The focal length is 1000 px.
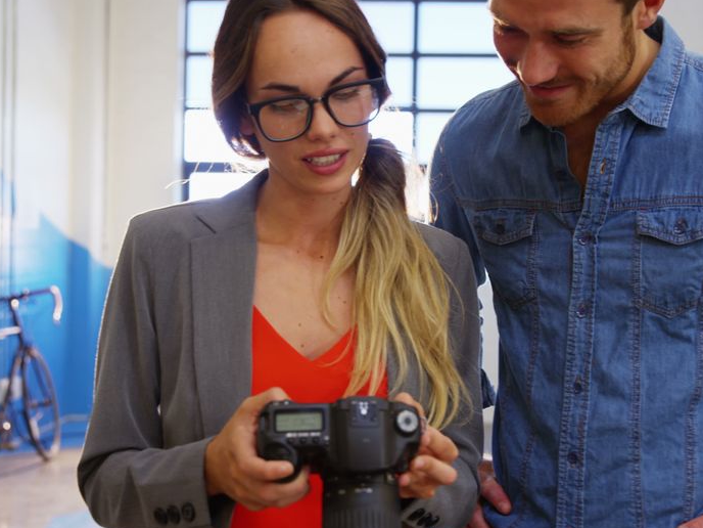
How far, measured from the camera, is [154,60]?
7725mm

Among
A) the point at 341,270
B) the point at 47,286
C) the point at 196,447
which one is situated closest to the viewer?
the point at 196,447

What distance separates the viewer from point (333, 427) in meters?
1.07

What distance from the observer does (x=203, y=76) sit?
26.8 ft

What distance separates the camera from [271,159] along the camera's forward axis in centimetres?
140

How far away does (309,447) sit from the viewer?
107cm

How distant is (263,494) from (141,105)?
22.9 ft

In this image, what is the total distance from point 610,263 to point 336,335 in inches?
15.3

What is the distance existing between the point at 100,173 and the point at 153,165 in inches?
16.1

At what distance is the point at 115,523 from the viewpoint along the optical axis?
129cm

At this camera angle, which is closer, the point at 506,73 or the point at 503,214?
the point at 503,214

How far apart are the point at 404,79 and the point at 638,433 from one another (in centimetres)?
704

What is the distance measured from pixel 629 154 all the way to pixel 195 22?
7.23m

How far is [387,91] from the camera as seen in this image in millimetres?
1405

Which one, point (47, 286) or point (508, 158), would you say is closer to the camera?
point (508, 158)

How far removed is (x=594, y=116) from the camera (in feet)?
4.52

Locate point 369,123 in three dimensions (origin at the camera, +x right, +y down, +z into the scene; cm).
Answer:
(2, -19, 139)

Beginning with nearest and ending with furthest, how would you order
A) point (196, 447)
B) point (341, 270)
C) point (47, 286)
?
point (196, 447), point (341, 270), point (47, 286)

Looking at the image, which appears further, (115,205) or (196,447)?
(115,205)

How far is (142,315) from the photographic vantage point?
1340 mm

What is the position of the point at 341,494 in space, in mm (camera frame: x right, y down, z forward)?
(-10, 248, 1075)

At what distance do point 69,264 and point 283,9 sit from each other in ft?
21.0

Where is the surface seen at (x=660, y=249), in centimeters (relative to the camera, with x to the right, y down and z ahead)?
(42, -2, 134)
